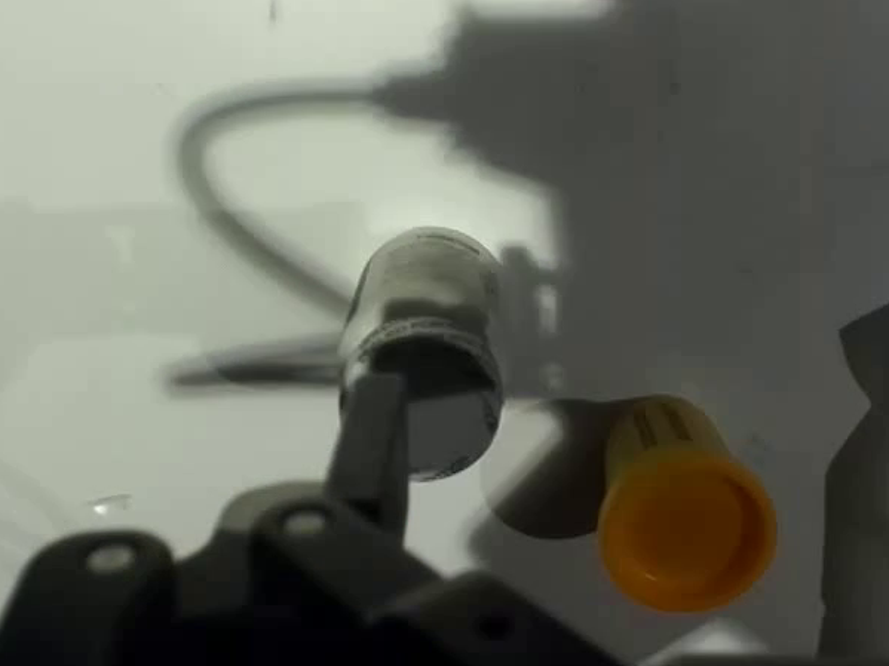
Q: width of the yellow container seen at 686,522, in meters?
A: 0.059 m
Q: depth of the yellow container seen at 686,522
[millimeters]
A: 313 mm
